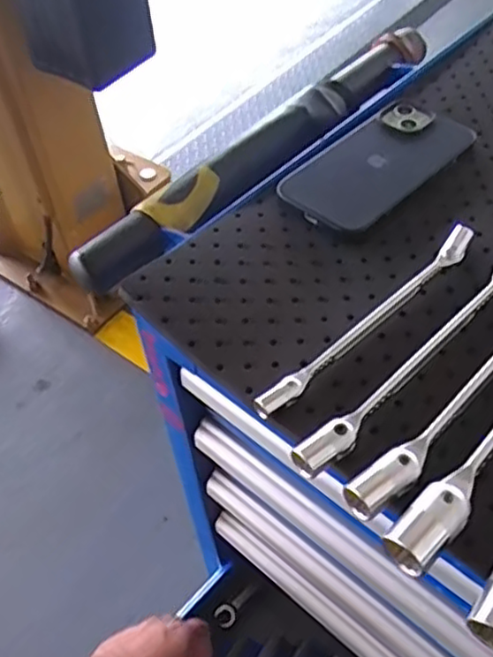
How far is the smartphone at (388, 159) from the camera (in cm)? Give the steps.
Edges: (304, 217), (449, 118)
Physical span across the view ≈ 12.6 cm
Span in pixels = √((449 − 304)² + (217 − 118)²) = 176 px
Focal length ≈ 680 px
Depth = focal length × physical span / span in pixels = 680 × 12.6 / 176 = 48.7 cm
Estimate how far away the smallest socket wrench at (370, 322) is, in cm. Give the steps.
Edges: (259, 414), (472, 231)
Physical span across the view ≈ 16.4 cm
Span in pixels = √((472 − 259)² + (414 − 231)²) = 281 px
Depth = focal length × physical span / span in pixels = 680 × 16.4 / 281 = 39.7 cm
